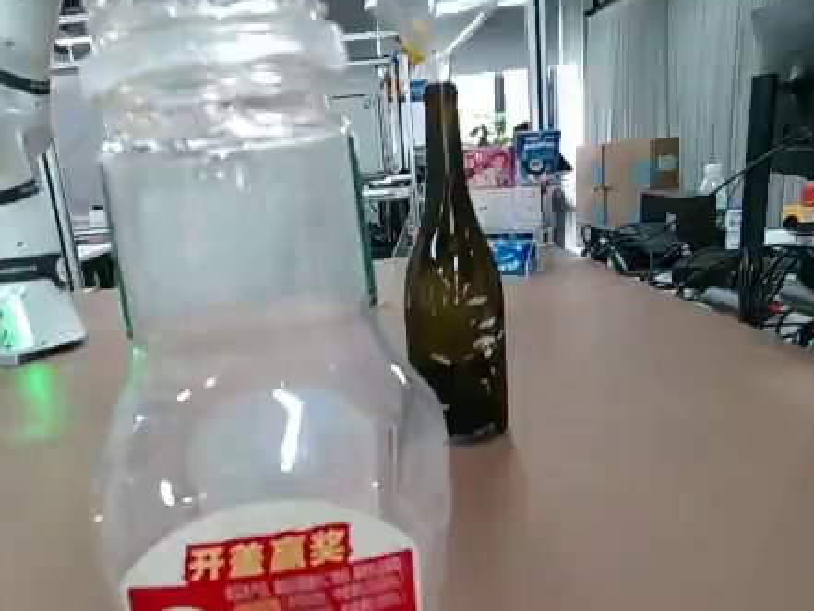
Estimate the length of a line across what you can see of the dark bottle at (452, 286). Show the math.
Actual size ~ 28.9 cm
Edges: (443, 83), (460, 442)
Apparent size = sqrt((460 - 443)**2 + (442 - 83)**2) = 359 px
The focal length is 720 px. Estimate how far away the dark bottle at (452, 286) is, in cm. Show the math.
Depth = focal length * actual size / apparent size = 720 * 28.9 / 359 = 58.0 cm
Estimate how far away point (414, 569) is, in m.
0.103
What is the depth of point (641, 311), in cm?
101.4
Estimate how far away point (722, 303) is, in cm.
99.4
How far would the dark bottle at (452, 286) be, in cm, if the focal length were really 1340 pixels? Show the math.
Depth = focal length * actual size / apparent size = 1340 * 28.9 / 359 = 107.9 cm
